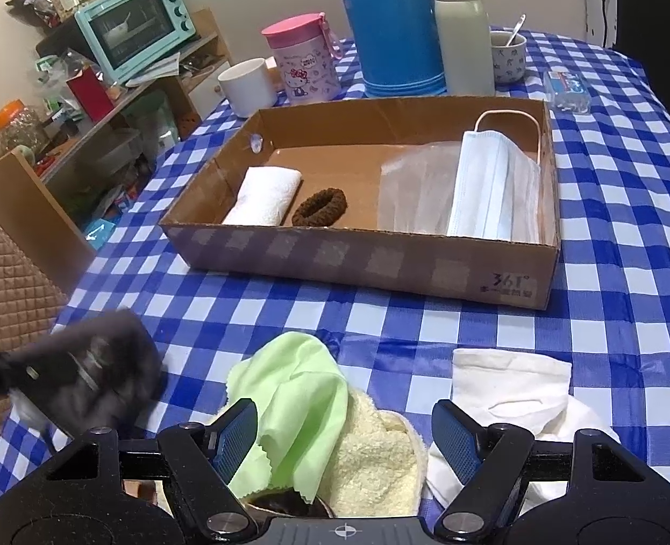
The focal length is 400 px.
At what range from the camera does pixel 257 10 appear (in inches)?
45.78

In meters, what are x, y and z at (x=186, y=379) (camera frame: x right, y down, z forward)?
(-0.125, 0.087, 0.313)

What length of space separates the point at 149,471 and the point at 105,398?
21.7 cm

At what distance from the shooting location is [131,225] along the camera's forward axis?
513 mm

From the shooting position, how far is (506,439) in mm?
81

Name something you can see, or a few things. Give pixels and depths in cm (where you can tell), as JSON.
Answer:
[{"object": "white cloth", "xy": [513, 385], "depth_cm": 21.7}, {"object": "checked tablecloth", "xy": [631, 283], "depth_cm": 25.9}, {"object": "green cloth", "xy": [292, 396], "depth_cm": 19.2}, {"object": "rolled white towel", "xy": [265, 197], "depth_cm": 40.5}, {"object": "cardboard tray", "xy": [362, 267], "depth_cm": 30.2}, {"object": "brown hair tie", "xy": [320, 207]}]

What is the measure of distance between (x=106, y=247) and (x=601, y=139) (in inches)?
25.77

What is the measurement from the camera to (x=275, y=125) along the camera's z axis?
1.596 ft

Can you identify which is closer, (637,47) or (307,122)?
(307,122)

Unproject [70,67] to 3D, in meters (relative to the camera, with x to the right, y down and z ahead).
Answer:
(-0.756, -0.610, 0.861)

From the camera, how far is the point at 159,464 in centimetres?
8.1

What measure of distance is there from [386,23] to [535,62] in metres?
0.287

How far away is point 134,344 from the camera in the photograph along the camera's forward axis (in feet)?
0.936

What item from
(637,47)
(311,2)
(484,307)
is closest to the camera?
(484,307)

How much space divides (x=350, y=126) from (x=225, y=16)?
3.730ft

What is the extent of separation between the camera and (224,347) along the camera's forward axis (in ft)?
1.061

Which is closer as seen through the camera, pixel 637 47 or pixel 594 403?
pixel 594 403

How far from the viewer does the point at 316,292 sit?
0.335m
